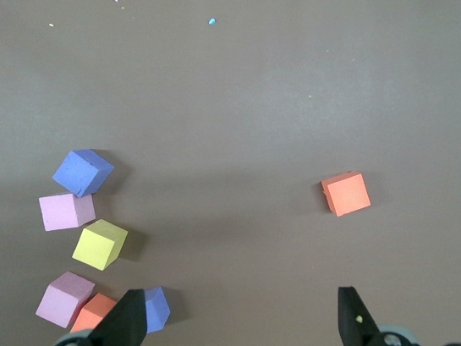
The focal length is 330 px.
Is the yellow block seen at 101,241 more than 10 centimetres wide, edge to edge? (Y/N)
N.
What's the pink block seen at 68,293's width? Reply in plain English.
6.7 centimetres, roughly.
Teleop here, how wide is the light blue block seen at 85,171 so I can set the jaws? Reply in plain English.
I'd put it at 7.4 centimetres.
